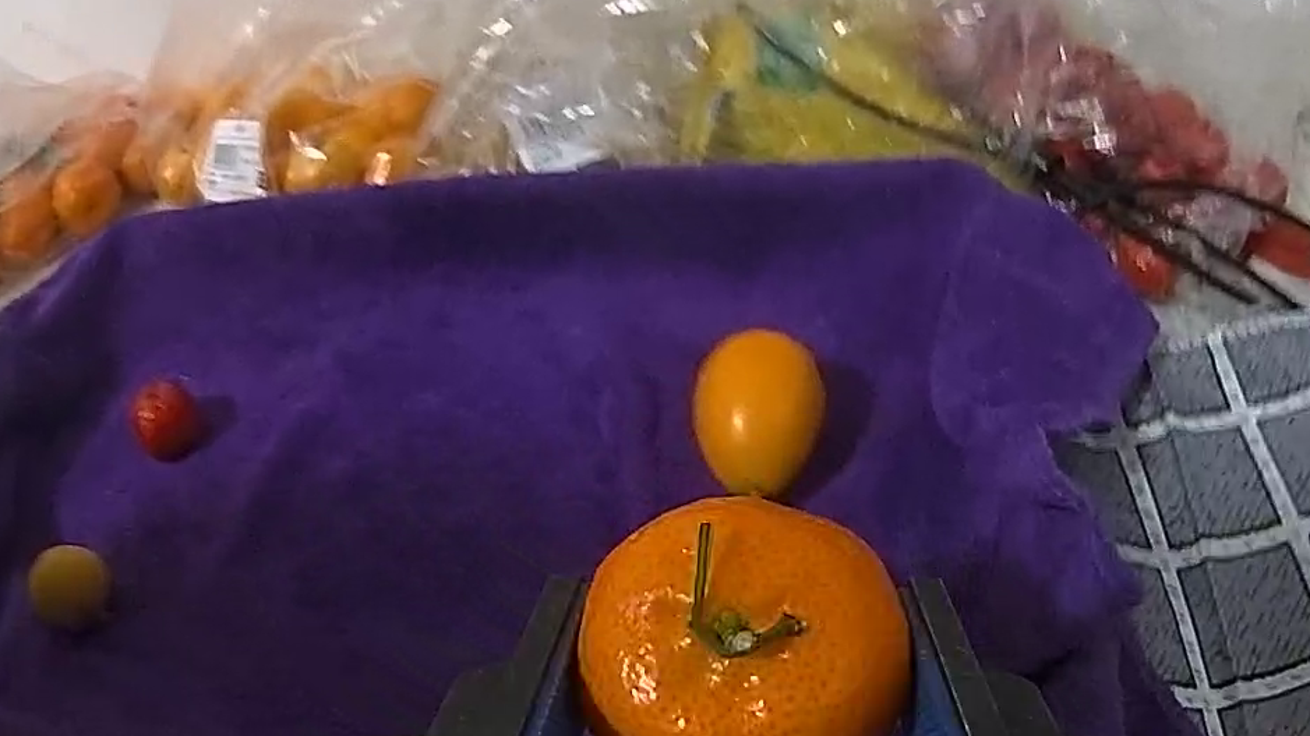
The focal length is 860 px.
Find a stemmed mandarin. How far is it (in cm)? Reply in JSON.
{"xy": [744, 668], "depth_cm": 8.9}
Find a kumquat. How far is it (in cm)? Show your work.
Location: (758, 410)
Opposite edges: (691, 414), (825, 414)
Apparent size = 825 − 691 = 134 px
Real size ≈ 3.2 cm
Depth = focal length × real size ÷ apparent size = 860 × 3.2 ÷ 134 = 20.5 cm
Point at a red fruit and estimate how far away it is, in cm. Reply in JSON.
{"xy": [168, 417], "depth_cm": 22.5}
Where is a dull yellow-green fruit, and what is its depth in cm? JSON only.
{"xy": [70, 584], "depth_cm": 17.9}
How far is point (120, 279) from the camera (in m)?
0.27
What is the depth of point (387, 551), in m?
0.21
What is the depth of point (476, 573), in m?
0.20
